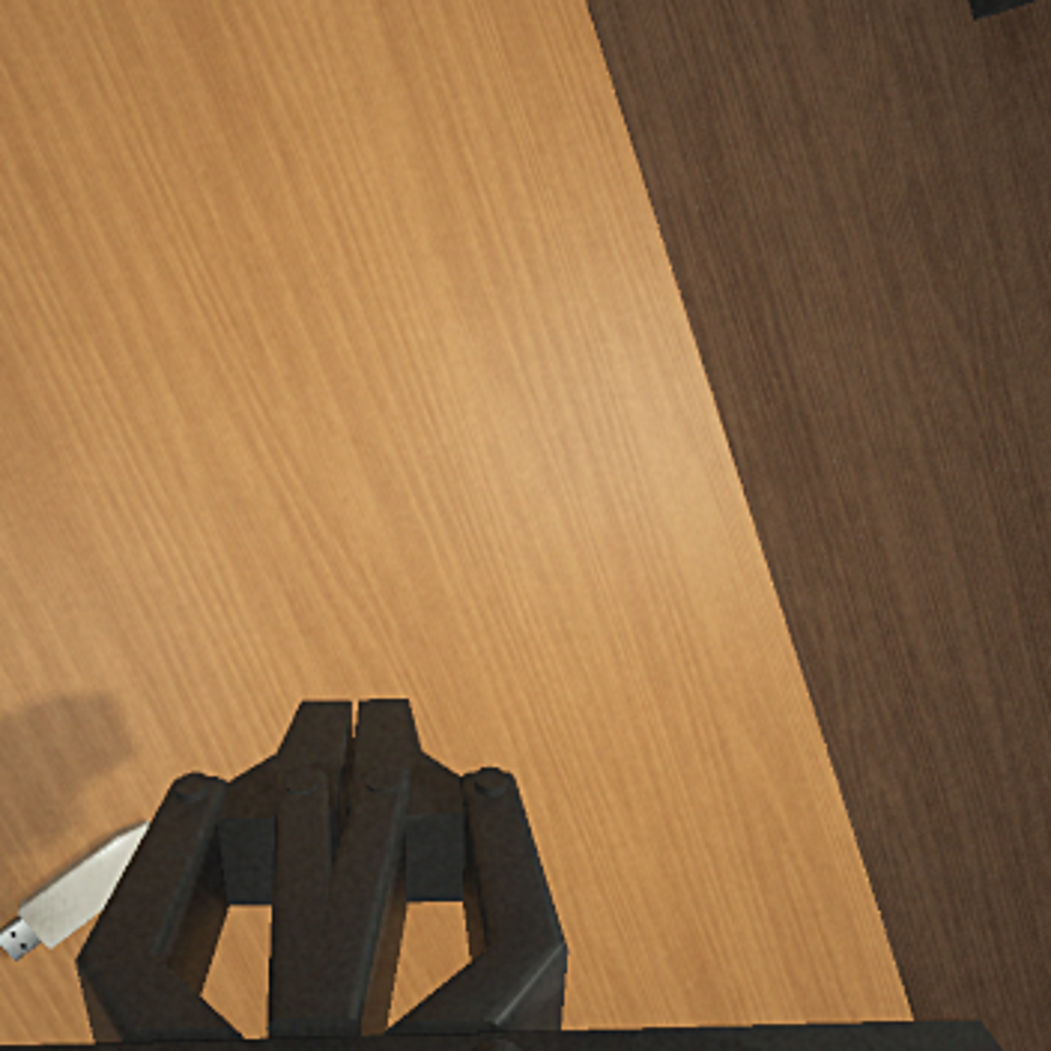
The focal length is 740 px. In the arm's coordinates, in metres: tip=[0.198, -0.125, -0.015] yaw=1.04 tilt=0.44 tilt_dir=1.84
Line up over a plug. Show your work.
Plug: at (70, 894)
Going straight down, the gripper lands at: (299, 664)
Gap right in the image: about -0.052 m
Gap up in the image: about -0.047 m
Image right, in the arm's axes = (cos(yaw), sin(yaw)) = (cos(1.04), sin(1.04)) = (0.506, 0.862)
Image up, in the arm's axes = (-sin(yaw), cos(yaw)) = (-0.862, 0.506)
Move = gap right * image right + gap up * image up = -0.052 * (0.506, 0.862) + (-0.047) * (-0.862, 0.506) = (0.014, -0.069) m
Target = tip + move = (0.198, -0.125) + (0.014, -0.069) = (0.212, -0.194) m
Length of the move = sqrt(0.014^2 + (-0.069)^2) = 0.070 m
Lined up before moving (within 0.02 m)? 0.070 >= 0.02, so no
